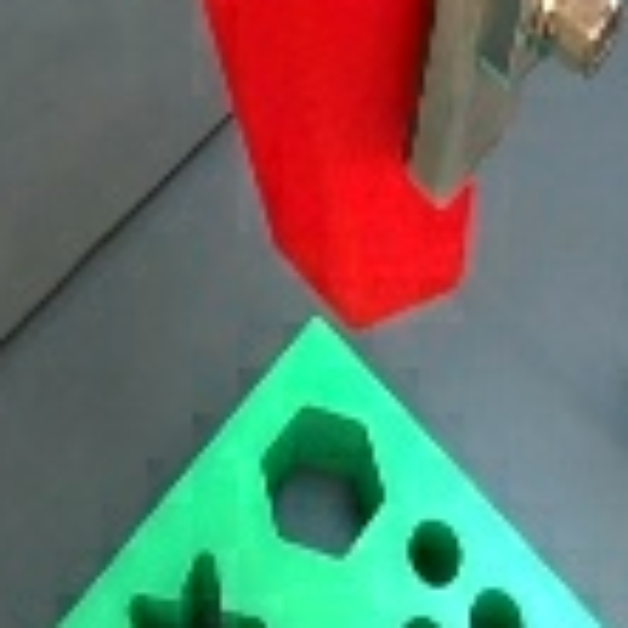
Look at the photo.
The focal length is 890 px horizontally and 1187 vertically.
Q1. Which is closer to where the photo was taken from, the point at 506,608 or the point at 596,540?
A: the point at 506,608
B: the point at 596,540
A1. A

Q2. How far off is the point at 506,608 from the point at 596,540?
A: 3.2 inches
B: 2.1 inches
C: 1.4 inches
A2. A

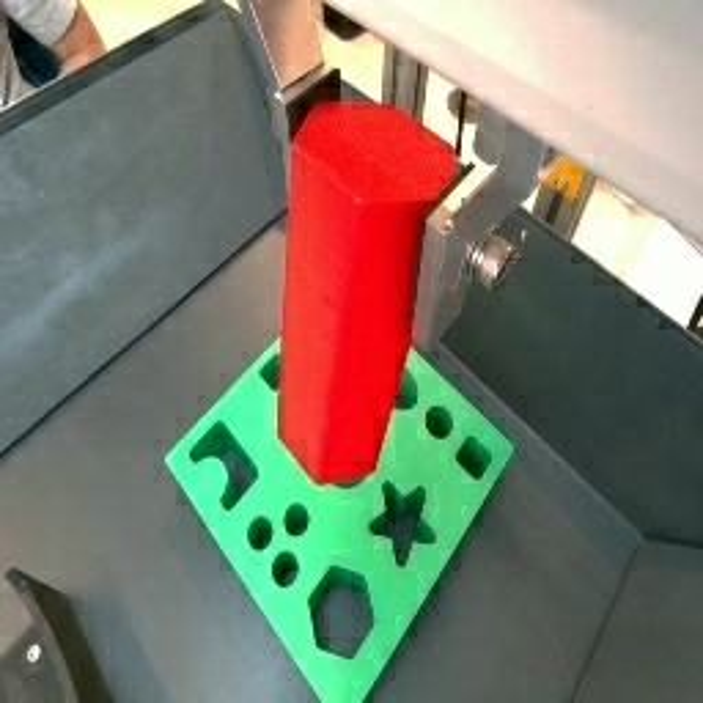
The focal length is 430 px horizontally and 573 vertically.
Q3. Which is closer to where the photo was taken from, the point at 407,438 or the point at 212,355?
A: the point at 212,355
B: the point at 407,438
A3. B

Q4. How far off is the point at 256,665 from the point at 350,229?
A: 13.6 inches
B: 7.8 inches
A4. A

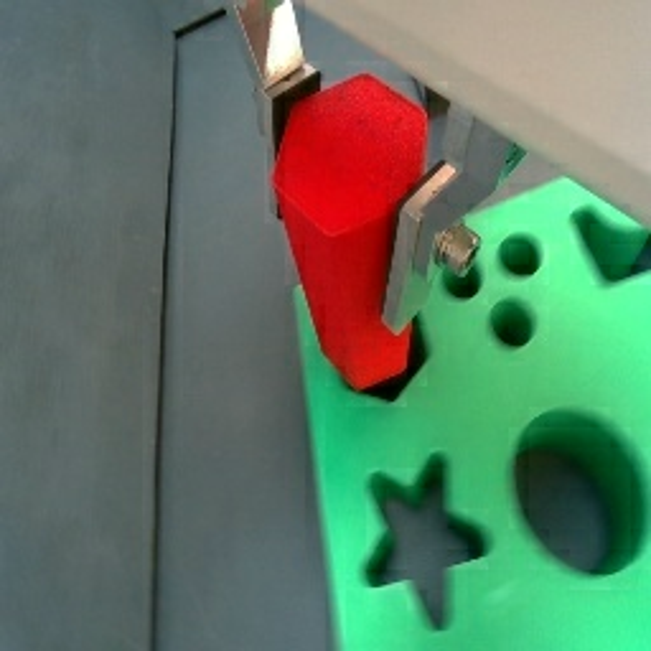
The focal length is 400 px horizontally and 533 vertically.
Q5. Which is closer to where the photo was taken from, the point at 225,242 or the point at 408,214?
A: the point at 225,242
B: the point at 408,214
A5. B

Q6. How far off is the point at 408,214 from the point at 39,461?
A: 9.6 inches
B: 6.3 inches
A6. A

